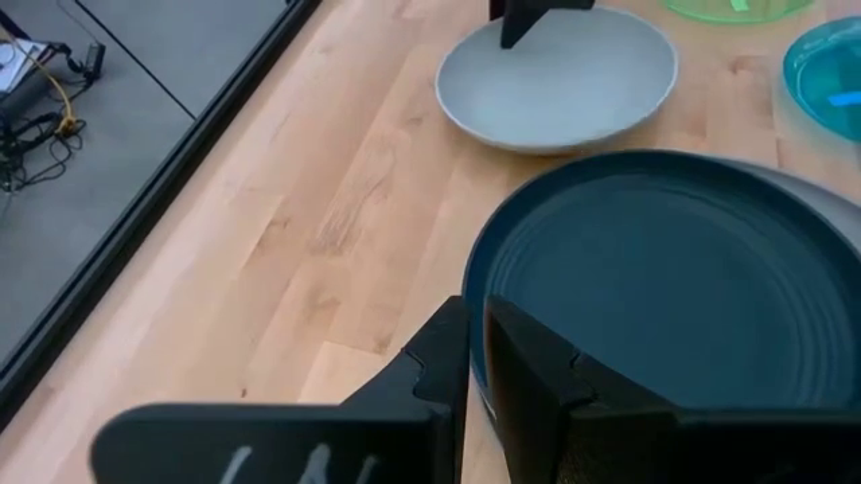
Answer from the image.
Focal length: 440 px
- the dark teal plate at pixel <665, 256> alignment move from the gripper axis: right: 12.8 cm; down: 3.8 cm
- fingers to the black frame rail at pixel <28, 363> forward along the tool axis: 17.0 cm
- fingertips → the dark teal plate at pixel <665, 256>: 19.7 cm
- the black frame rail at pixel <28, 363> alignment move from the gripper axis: left: 30.8 cm; down: 13.3 cm
